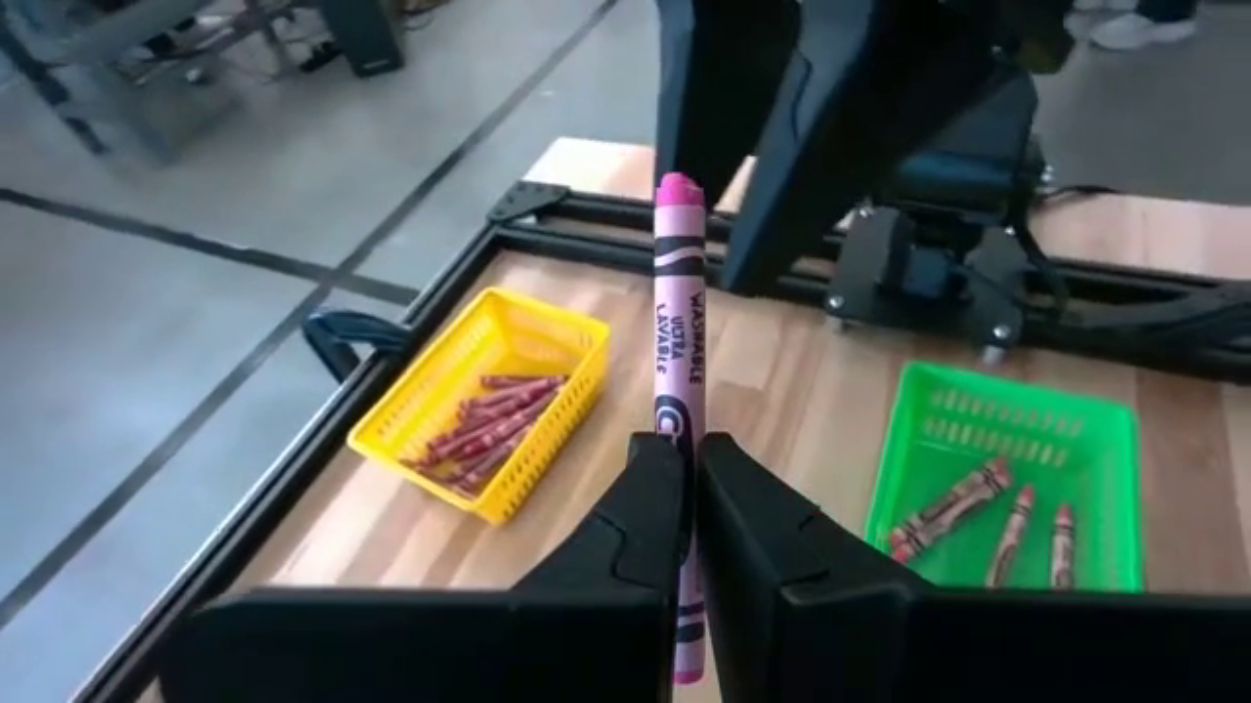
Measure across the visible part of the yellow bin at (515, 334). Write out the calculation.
Physical size ≈ 11.7 cm
Edges: (427, 349), (561, 444)
Apparent size = √((561 − 427)² + (444 − 349)²) = 164 px
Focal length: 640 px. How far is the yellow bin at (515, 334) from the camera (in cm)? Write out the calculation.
Depth = focal length × physical size ÷ apparent size = 640 × 11.7 ÷ 164 = 45.7 cm
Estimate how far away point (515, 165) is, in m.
2.337
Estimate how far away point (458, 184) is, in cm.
232.4
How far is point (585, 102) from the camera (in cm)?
256.4
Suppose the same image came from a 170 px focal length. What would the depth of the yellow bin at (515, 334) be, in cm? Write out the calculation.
Depth = focal length × physical size ÷ apparent size = 170 × 11.7 ÷ 164 = 12.1 cm
